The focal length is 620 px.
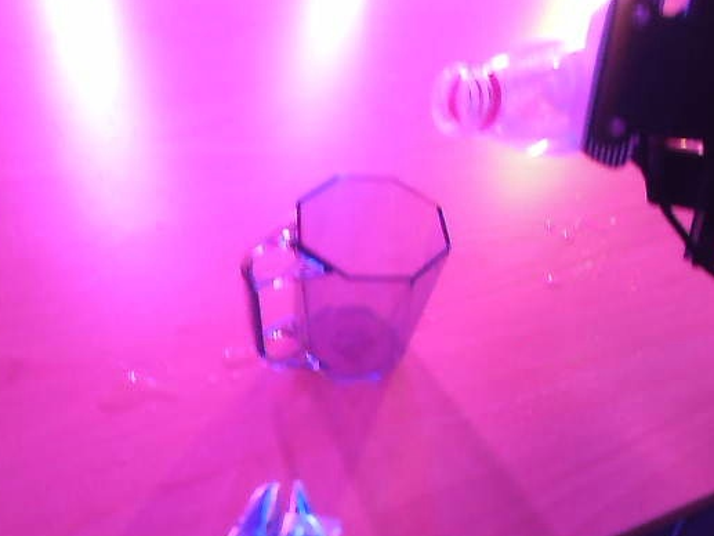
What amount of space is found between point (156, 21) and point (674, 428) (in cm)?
59.4

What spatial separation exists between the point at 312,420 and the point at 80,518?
12.4 centimetres

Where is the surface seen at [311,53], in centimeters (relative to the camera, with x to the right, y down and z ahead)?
(-4.7, -22.0, 63.8)

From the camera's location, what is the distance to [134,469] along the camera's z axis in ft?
1.049

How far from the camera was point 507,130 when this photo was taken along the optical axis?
31.4 centimetres

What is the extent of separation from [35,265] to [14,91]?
215 millimetres

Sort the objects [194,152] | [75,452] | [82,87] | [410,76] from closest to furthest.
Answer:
[75,452] < [194,152] < [82,87] < [410,76]

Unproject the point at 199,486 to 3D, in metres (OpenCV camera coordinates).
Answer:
(-0.080, 0.111, 0.318)

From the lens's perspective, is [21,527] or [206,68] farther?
[206,68]

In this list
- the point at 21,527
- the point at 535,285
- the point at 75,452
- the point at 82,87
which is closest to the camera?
the point at 21,527

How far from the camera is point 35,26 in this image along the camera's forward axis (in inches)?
24.03

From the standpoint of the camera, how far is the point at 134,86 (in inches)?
22.04

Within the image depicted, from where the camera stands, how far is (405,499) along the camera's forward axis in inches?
12.89

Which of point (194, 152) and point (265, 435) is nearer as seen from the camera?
point (265, 435)

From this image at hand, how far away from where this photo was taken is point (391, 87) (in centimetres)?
60.8

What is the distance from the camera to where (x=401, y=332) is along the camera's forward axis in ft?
1.111

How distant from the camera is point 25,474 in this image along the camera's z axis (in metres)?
0.311

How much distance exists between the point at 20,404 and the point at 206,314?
112 mm

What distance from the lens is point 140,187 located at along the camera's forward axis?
468 millimetres

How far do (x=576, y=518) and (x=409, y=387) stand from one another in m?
0.111

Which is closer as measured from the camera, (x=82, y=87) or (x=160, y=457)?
(x=160, y=457)

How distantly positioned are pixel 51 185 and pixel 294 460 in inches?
10.99

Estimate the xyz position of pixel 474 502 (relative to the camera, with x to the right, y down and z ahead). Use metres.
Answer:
(0.061, 0.122, 0.332)
